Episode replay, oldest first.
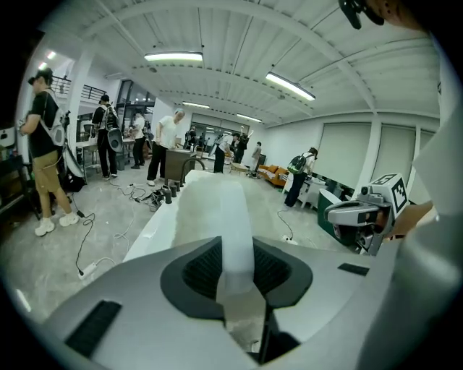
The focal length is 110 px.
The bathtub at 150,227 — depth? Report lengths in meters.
It's 0.45 m away.

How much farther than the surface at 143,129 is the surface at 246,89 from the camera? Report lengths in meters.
The surface at 246,89 sits 0.39 m further back.

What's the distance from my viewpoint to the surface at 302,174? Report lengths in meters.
Roughly 2.30 m.

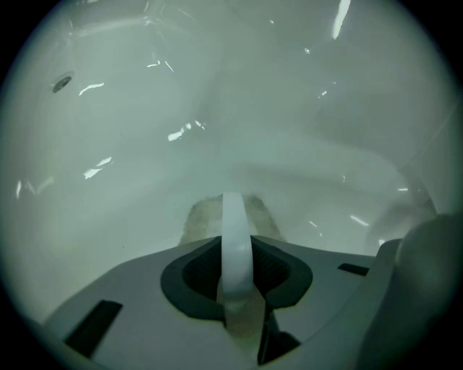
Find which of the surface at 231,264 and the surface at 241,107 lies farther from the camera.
The surface at 241,107, it's more distant.

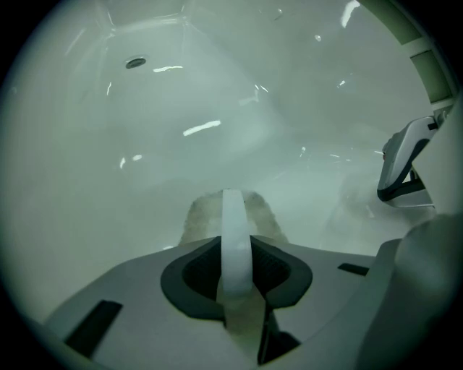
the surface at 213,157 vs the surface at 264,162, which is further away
Looks like the surface at 264,162.

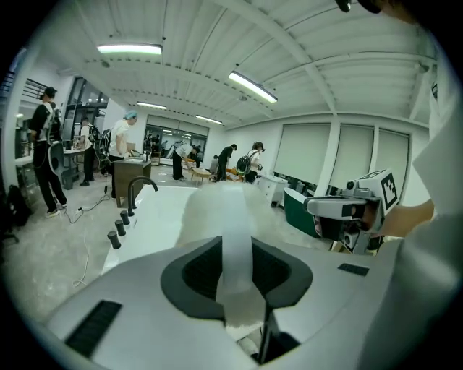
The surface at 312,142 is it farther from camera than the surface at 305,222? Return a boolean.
True

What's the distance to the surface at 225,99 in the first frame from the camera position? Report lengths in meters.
The surface at 225,99 in the first frame sits about 3.55 m away.

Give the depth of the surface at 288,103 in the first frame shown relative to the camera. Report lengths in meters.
Maybe 2.56 m.

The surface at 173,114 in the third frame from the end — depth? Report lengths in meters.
Close to 0.17 m.

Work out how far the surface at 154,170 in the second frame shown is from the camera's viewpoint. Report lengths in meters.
0.15 m from the camera.

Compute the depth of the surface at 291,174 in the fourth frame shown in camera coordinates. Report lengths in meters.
It's roughly 3.05 m from the lens.

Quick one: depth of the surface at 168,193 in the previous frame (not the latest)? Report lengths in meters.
Roughly 0.16 m.

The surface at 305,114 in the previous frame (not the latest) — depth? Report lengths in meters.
Maybe 0.26 m.

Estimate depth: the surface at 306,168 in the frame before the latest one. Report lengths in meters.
Maybe 0.25 m.

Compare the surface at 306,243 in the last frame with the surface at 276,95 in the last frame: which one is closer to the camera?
The surface at 306,243 in the last frame, I think.

